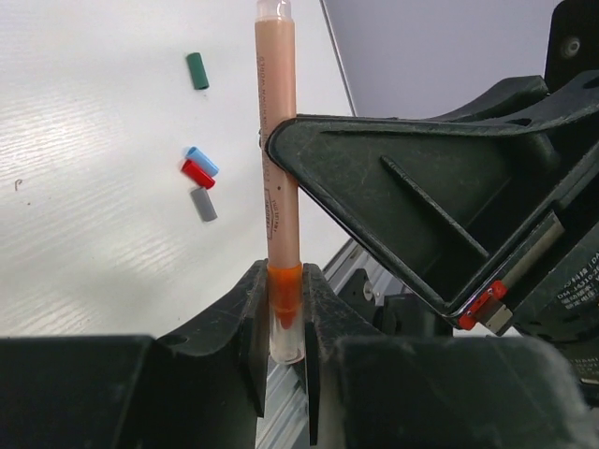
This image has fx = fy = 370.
For the spot at (475,95) versus the spot at (69,181), the deeper object is the spot at (475,95).
The spot at (534,142) sits 118 mm from the camera.
Out of the spot at (22,311) and the spot at (149,141), closest to the camera is the spot at (22,311).
